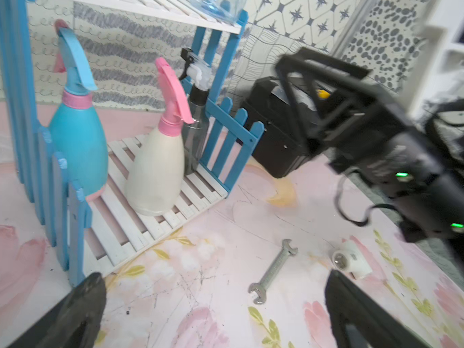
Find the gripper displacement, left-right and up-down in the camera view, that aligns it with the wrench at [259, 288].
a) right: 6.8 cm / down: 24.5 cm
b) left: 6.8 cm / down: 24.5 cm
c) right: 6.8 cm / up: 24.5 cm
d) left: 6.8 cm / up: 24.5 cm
a) right: 6.8 cm / down: 24.5 cm
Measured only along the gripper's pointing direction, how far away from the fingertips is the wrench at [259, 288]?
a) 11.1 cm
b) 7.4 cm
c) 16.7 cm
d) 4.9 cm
c) 16.7 cm
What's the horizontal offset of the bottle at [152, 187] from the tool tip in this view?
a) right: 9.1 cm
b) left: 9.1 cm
b) left: 9.1 cm
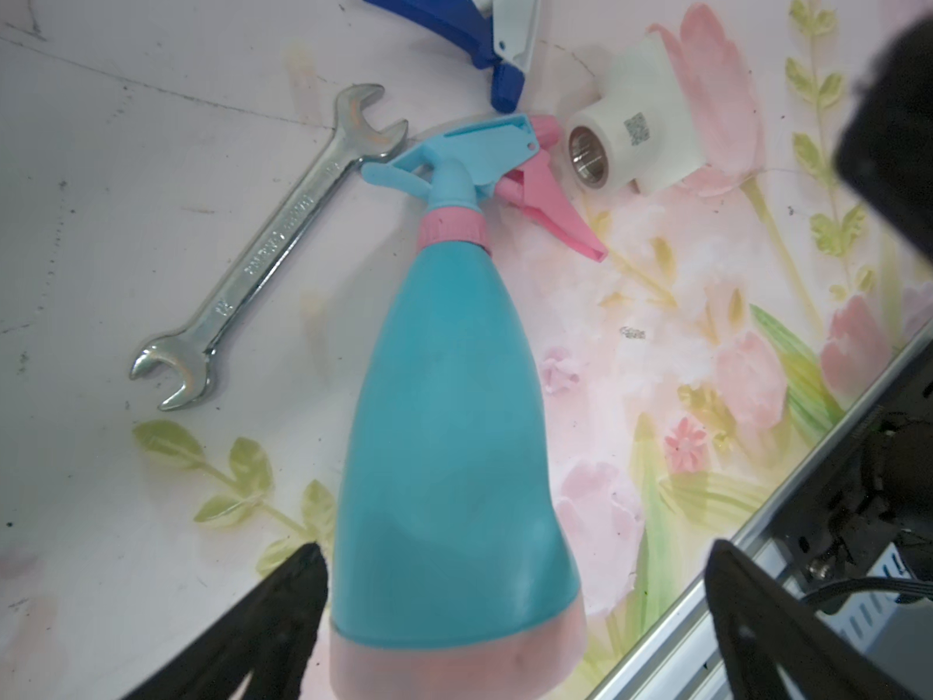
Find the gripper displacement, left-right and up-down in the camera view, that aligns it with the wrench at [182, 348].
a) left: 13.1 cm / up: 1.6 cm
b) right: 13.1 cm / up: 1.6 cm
a) left: 13.1 cm / up: 1.6 cm
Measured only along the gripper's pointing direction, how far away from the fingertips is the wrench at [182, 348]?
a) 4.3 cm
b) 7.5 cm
b) 7.5 cm
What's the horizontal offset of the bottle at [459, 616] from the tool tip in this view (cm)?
left: 1.4 cm
